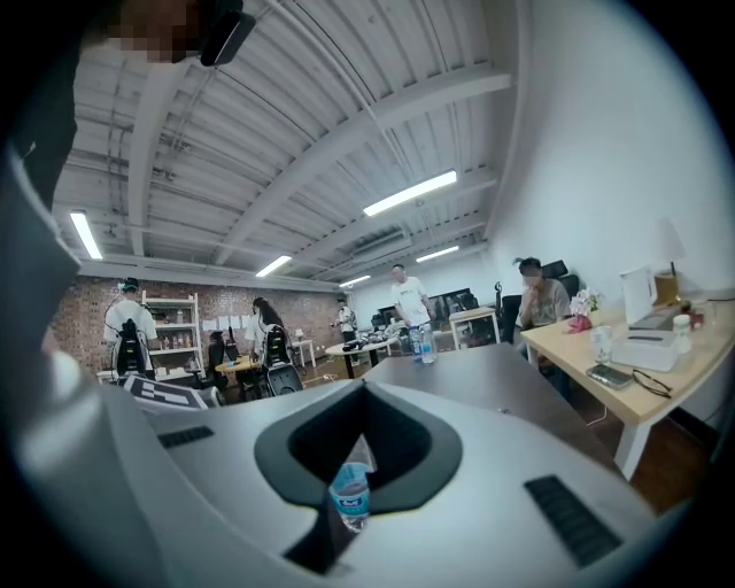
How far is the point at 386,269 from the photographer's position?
471.1cm

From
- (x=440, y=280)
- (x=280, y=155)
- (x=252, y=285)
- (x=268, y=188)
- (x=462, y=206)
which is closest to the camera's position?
(x=280, y=155)

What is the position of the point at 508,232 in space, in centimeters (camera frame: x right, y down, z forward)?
(284.8, -120.3, 283.1)

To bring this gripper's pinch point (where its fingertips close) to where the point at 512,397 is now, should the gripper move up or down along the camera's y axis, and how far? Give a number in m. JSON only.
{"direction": "down", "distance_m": 0.250}

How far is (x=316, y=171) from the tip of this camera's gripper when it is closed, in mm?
2177

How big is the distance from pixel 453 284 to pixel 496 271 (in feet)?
4.183

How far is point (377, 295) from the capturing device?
4826mm

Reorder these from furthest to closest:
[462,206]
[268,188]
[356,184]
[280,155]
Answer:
1. [462,206]
2. [356,184]
3. [268,188]
4. [280,155]

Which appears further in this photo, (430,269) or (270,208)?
(430,269)

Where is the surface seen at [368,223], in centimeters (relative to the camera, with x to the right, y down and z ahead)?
(1.3, -134.9, 326.1)

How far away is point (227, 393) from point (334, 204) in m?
4.226

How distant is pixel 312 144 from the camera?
1.557m

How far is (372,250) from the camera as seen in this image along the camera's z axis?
424.3 centimetres

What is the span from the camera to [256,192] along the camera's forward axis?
202.8cm

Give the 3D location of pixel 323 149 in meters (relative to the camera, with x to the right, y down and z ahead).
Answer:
(-0.462, -1.491, 1.484)

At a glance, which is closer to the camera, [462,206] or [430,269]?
[462,206]

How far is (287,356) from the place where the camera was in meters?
1.746

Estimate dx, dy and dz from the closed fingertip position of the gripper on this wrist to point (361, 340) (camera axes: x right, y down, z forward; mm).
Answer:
(-69, 539, 1950)

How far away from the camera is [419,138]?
1.721 metres

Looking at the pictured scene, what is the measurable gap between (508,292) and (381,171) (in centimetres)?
422.8

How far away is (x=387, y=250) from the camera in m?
4.265

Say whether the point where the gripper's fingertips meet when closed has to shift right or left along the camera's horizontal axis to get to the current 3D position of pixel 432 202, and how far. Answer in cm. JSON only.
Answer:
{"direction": "right", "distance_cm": 114.6}

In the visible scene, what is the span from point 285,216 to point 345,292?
111.40 inches

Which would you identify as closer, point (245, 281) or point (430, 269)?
point (245, 281)

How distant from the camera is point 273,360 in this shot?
64.53 inches

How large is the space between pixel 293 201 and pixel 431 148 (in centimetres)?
218.5

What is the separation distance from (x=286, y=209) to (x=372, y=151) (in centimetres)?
164.6
